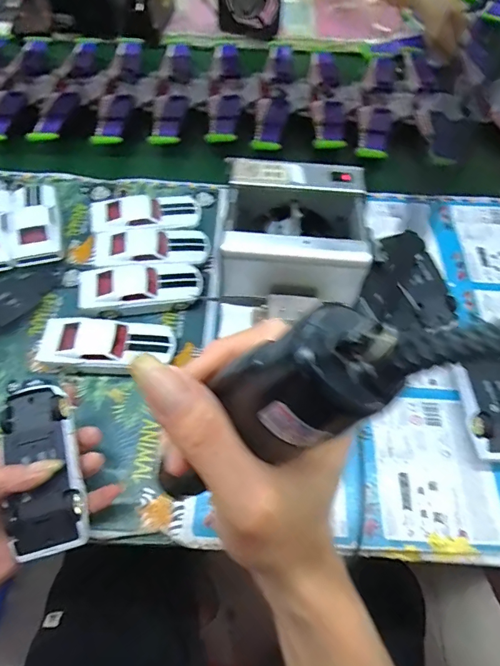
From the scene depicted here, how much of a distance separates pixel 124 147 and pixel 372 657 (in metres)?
0.68

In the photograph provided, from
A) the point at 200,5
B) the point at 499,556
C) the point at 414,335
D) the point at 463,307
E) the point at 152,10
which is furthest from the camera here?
the point at 200,5

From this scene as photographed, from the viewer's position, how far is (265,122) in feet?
2.12

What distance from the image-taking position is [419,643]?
63.1 centimetres

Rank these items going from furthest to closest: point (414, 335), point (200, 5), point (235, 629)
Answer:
point (235, 629), point (200, 5), point (414, 335)

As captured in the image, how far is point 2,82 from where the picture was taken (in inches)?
26.90

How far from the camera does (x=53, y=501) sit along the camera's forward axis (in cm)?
32.4

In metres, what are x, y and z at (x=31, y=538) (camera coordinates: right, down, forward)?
(-0.163, 0.153, 0.319)

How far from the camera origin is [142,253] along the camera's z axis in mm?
492

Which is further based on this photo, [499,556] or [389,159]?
[389,159]

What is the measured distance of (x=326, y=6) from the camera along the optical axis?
91.4cm

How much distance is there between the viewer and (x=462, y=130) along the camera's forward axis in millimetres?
685

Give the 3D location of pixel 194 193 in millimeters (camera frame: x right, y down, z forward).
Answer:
(-75, -191, 584)

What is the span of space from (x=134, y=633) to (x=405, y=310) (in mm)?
468

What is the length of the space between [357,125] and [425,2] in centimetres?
30.4

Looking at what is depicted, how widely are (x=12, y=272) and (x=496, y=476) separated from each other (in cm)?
55.5

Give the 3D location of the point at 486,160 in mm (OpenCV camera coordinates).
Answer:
(379, -276, 686)

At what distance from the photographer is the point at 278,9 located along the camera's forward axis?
770mm

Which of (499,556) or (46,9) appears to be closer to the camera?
(499,556)

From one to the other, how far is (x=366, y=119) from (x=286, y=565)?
2.123 ft

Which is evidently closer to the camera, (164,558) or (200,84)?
(164,558)

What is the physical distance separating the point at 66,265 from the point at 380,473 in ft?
1.37

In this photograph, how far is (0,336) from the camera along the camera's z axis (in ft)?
1.50
